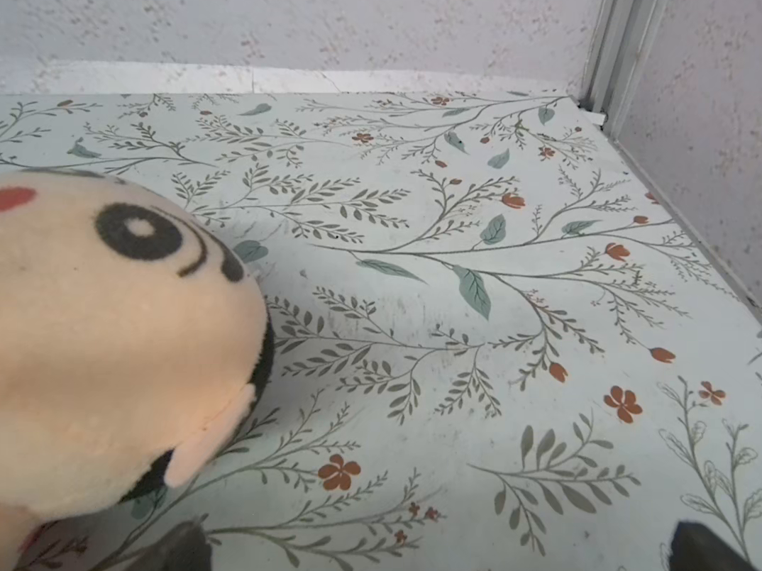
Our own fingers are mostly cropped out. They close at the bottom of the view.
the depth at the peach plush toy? 11.9 cm
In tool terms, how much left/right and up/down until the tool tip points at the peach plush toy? left: 10.1 cm; up: 1.9 cm
